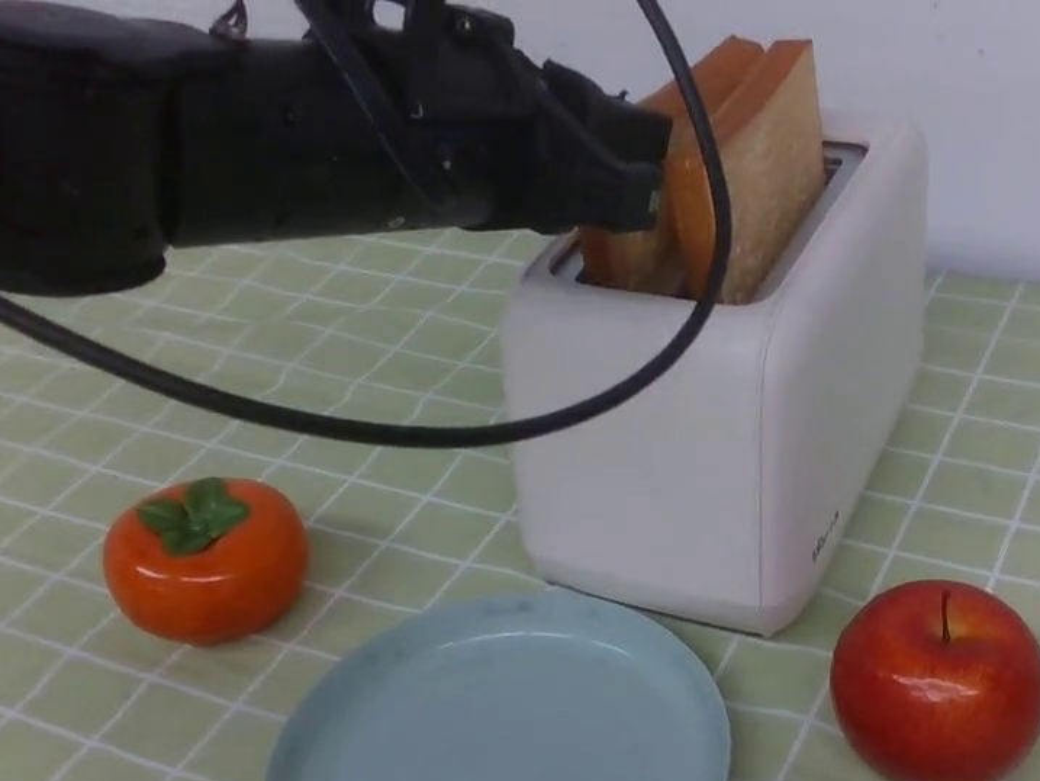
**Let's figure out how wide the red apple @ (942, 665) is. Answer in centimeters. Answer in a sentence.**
Width-wise, the red apple @ (942, 665) comes in at 7.9 centimeters.

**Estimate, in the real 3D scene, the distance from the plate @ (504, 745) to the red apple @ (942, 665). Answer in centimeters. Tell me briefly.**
Straight-line distance, the plate @ (504, 745) to the red apple @ (942, 665): 18.6 centimeters.

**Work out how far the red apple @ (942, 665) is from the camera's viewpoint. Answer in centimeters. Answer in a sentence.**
From where the picture was taken, the red apple @ (942, 665) is about 47.1 centimeters away.

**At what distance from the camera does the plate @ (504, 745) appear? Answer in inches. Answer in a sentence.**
In camera coordinates, the plate @ (504, 745) has a depth of 21.6 inches.

